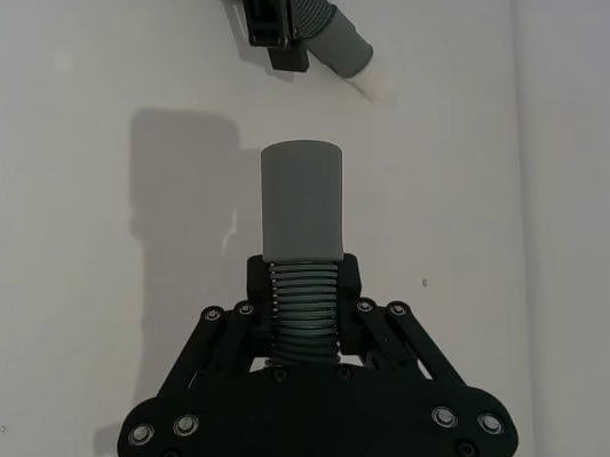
[request] What's the z-distance of the spot at pixel (512, 352) from the camera? Answer in a sentence.
[reply] The estimated depth of the spot at pixel (512, 352) from the camera is 13.5 inches.
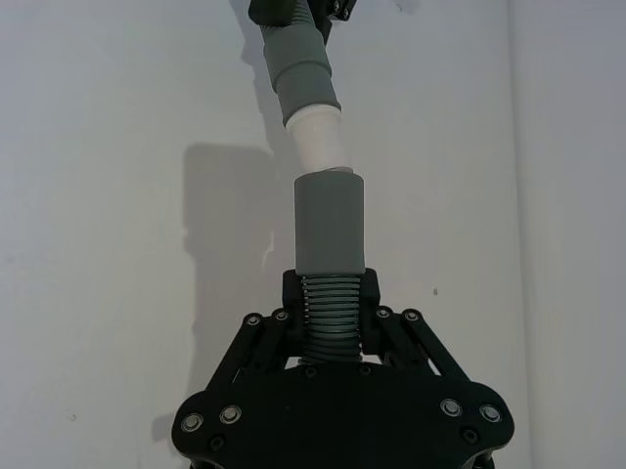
[request] What's the z-distance of the spot at pixel (202, 22) from the camera? Answer in a sentence.
[reply] The estimated depth of the spot at pixel (202, 22) from the camera is 10.1 inches.
